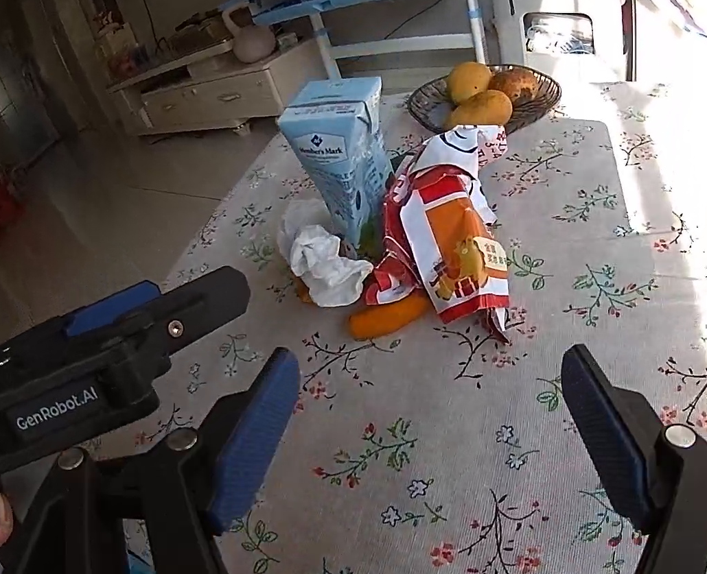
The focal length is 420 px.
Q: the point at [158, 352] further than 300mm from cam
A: No.
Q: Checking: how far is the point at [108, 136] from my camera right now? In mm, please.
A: 2904
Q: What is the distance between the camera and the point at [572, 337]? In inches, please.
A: 7.7
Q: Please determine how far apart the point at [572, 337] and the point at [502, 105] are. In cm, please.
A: 22.7
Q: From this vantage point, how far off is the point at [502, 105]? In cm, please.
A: 32.5
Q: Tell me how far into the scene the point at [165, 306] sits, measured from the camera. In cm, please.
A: 12.4
